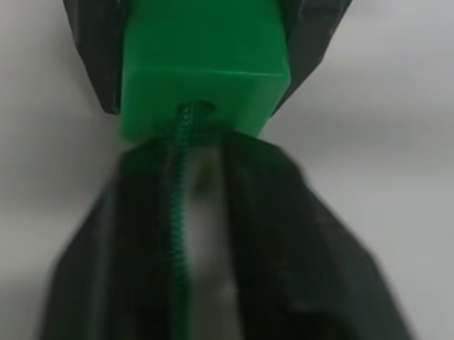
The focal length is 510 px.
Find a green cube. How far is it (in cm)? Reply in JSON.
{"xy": [205, 35], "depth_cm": 8.5}
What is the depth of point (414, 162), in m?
0.108
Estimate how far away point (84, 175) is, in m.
0.103
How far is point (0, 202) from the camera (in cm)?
10.0
